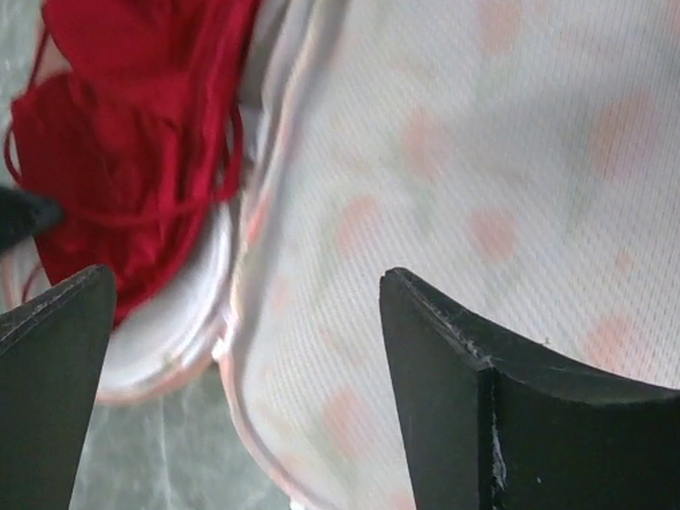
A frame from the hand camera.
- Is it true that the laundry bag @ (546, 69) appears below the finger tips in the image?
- no
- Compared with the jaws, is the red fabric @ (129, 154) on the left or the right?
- left
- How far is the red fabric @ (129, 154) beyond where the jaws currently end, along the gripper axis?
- 127 mm
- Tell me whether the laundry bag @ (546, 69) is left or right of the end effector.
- right
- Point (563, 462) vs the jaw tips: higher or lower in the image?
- lower
